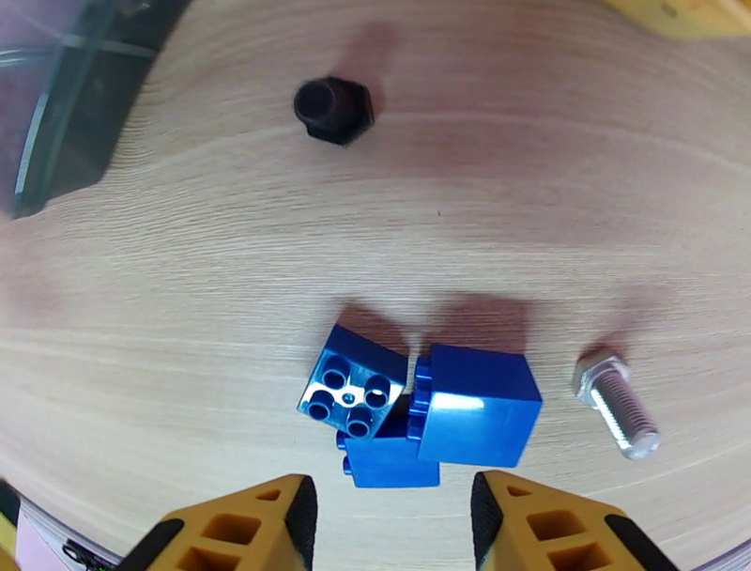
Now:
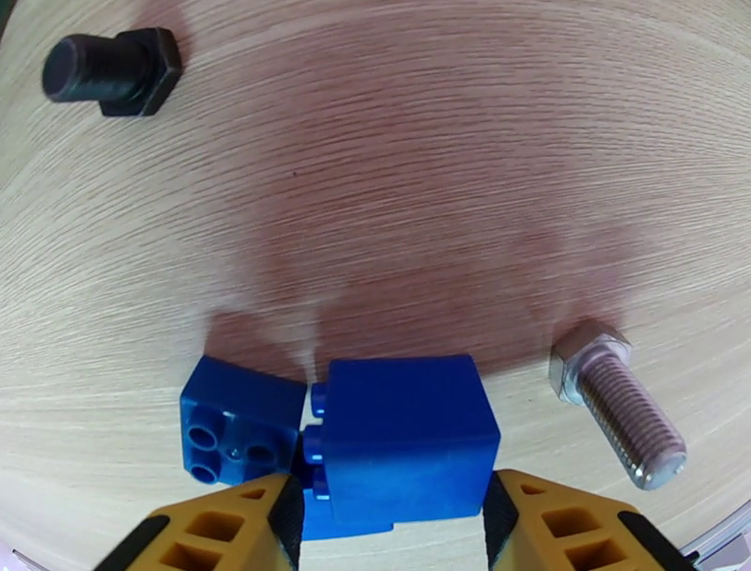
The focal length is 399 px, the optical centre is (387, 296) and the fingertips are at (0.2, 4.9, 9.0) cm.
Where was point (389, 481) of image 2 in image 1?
[463, 427]
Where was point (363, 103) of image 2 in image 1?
[491, 179]
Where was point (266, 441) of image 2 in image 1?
[381, 390]
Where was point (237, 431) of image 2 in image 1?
[362, 379]
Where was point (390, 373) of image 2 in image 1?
[472, 357]
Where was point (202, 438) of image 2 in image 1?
[334, 380]
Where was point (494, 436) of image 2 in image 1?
[537, 402]
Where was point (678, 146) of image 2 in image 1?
[684, 236]
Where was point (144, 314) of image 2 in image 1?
[294, 285]
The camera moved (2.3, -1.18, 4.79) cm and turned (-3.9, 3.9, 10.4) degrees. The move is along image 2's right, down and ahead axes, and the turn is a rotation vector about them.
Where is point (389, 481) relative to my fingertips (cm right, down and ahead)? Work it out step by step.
Same point in image 1: (463, 427)
Lens distortion: small
With the camera's turn undone = (463, 427) rotated by (3.9, -3.9, -10.4) degrees = (453, 383)
Disparity in y = 383 − 481 = -98 px
Pixels from centre = 383 − 296 = 87 px
Depth = (focal length × move down − pixels from centre × move ahead) / disparity = (399 × (-1.18) − 87 × 4.79) / (-98) = (-470.82 − 416.73) / (-98) = -887.55 / (-98) = 9.1 cm
Right of the camera ≈ 0.0 cm
Down from the camera ≈ 4.6 cm
From the fingertips = (right, down, depth) − fingertips = (0.0, 4.6, 9.1) − (0.2, 4.9, 9.0) = (-0.2, -0.3, 0.1) cm
Would closing now pinch that exact spot? yes
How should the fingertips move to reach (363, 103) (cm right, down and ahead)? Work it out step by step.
Same point in image 1: (491, 179)
Lens distortion: too large to triangulate
Depth by eye ≈ 7.8 cm
Right of the camera ≈ -0.5 cm
Down from the camera ≈ -4.1 cm
From the fingertips = (right, down, depth) − fingertips = (-0.5, -4.1, 7.8) − (0.2, 4.9, 9.0) = (-0.7, -9.0, -1.2) cm
Would closing now pinch that exact spot? no
